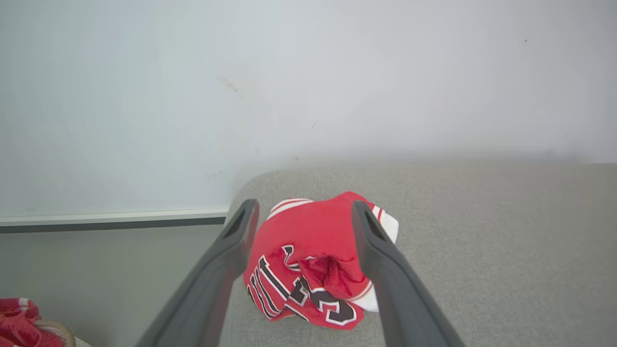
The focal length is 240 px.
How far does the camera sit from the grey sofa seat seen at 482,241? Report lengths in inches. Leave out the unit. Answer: 12.7
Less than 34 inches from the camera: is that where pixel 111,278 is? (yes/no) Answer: yes
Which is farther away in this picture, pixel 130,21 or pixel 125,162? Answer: pixel 125,162
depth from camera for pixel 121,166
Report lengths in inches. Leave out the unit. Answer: 20.1
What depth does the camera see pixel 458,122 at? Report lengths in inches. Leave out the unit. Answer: 18.1
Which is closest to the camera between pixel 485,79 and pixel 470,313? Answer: pixel 470,313
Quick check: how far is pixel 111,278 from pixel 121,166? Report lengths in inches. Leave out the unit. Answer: 12.8
